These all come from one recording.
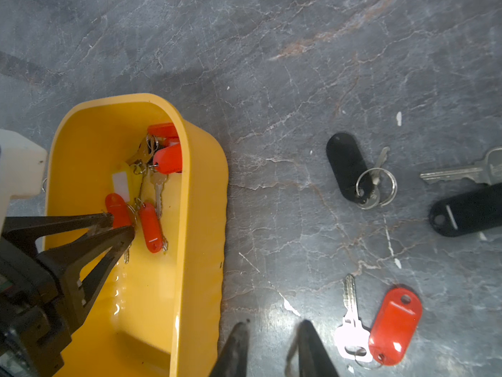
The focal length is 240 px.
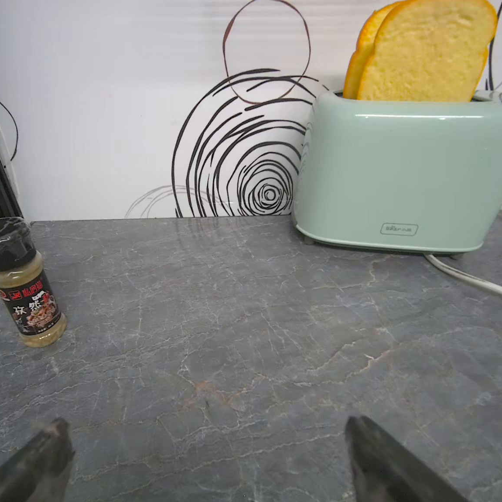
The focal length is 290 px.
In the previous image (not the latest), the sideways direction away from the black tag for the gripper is left.
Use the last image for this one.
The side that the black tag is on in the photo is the left.
